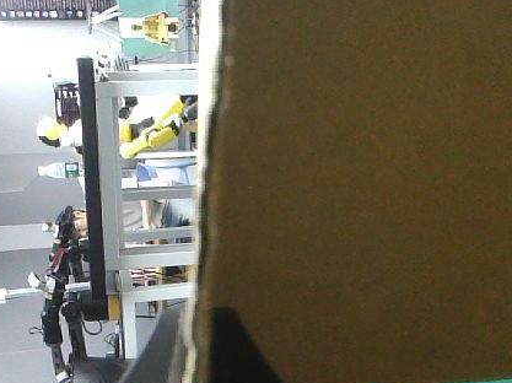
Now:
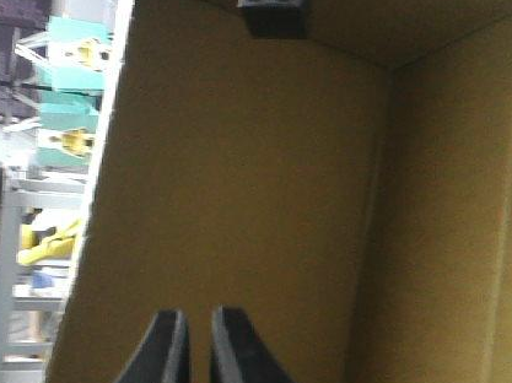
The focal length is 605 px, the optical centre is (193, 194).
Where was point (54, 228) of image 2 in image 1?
[151, 119]
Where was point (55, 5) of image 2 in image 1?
out of view
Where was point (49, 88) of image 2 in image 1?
out of view
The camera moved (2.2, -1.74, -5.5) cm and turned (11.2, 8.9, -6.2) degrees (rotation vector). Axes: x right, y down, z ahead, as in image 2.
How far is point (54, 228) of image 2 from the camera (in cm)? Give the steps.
Match in image 1: (151, 119)
Lens distortion: small
Corrected for the turn = (151, 119) rotated by (-11.2, -8.9, 6.2) degrees = (57, 228)
Shift in x = 57 - 54 = 3 px, too small to triangulate
Depth: about 359.0 cm
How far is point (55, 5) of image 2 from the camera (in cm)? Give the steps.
Match in image 1: out of view, so can't triangulate
Depth: about 513.7 cm
